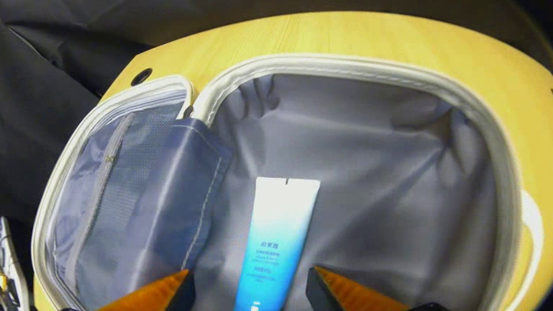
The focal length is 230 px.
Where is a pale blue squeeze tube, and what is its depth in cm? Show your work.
Position in the image: (284, 196)
Endpoints: (246, 248), (299, 258)
Size in the image = sqrt((299 - 246)^2 + (258 - 248)^2) = 54 px
Real size ≈ 3.3 cm
Depth = focal length * real size / size in the image = 230 * 3.3 / 54 = 14.1 cm
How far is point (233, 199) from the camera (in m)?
0.16
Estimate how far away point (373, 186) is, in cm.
14.8
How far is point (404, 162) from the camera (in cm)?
14.6
